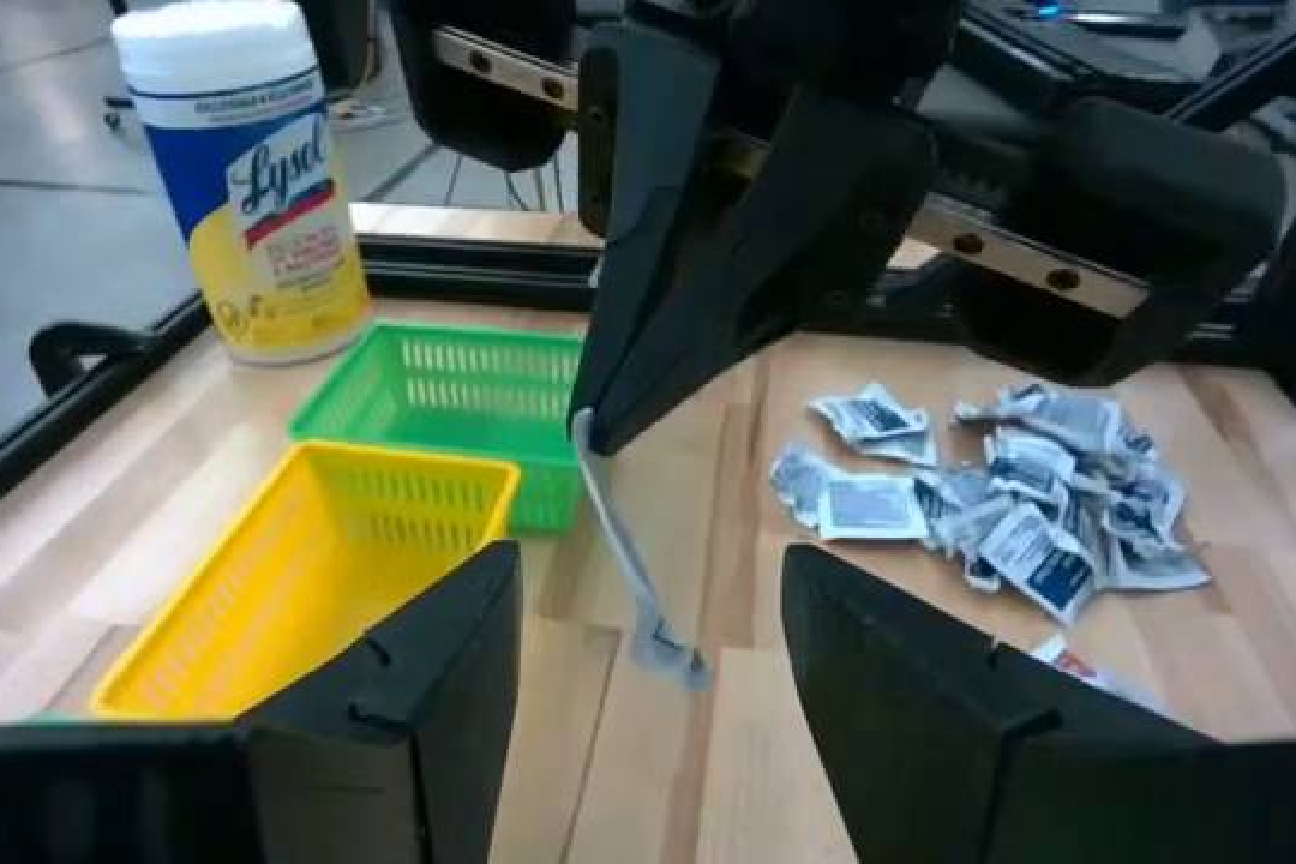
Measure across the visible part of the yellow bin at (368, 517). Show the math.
Real size: about 16.3 cm
Opposite edges: (95, 709), (445, 456)
Size in the image = sqrt((445 - 95)^2 + (709 - 456)^2) = 432 px
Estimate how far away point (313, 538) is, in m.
0.37
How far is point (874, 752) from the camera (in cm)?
7.9
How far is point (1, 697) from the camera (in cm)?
32.9
